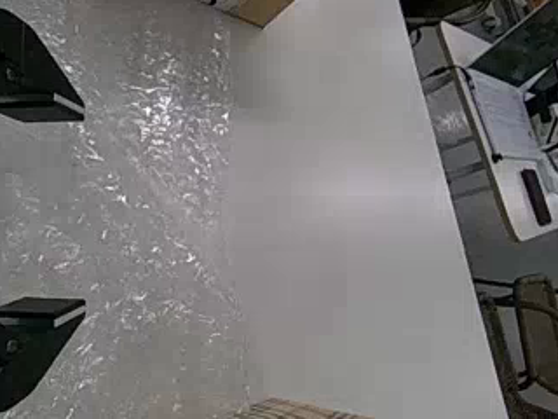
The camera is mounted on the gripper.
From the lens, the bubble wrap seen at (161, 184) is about 272 mm away.
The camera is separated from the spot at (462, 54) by 1034 mm.
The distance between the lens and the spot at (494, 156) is 961 mm.
